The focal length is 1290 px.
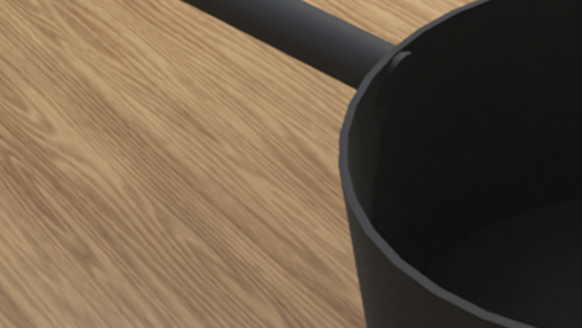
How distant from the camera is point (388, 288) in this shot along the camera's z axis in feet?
1.315

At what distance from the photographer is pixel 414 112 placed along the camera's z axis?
496 millimetres

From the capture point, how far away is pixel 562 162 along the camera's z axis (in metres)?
0.550

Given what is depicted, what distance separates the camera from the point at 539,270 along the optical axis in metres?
0.533

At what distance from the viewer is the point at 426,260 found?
54.0 cm

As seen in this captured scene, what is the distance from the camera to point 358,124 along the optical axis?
455 millimetres

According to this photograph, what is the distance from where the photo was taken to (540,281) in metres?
0.528

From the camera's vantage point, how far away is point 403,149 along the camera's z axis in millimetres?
499

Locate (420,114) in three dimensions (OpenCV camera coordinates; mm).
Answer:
(51, -19, 500)

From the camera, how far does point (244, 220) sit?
23.20 inches
